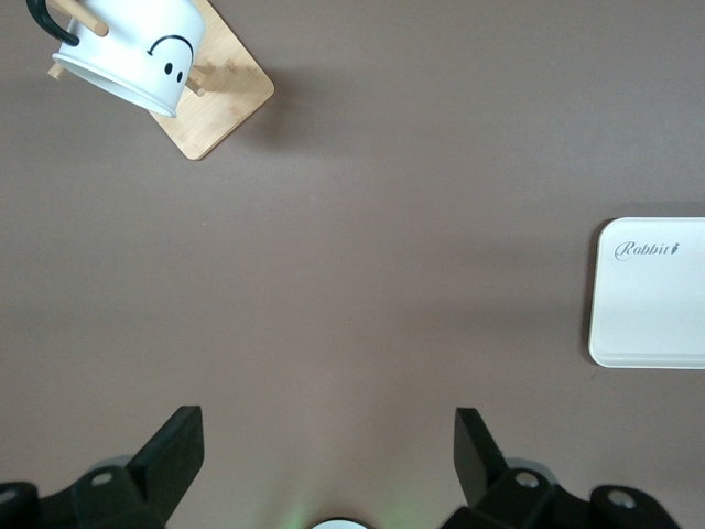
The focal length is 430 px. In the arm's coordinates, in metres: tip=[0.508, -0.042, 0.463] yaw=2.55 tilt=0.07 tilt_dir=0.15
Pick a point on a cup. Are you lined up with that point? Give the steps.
Cup: pixel (140, 61)
Where the gripper would land: (366, 267)
Error right in the image ~ -0.162 m
Error up in the image ~ 0.200 m
Image right, in the arm's axes = (cos(yaw), sin(yaw)) = (cos(2.55), sin(2.55)) = (-0.830, 0.558)
Image up, in the arm's axes = (-sin(yaw), cos(yaw)) = (-0.558, -0.830)
Move = error right * image right + error up * image up = -0.162 * (-0.830, 0.558) + 0.200 * (-0.558, -0.830) = (0.023, -0.256) m
New position = tip + move = (0.508, -0.042) + (0.023, -0.256) = (0.531, -0.298) m
Length of the move = sqrt(0.023**2 + (-0.256)**2) = 0.257 m
Lined up (within 0.02 m)? 0.257 >= 0.02, so no
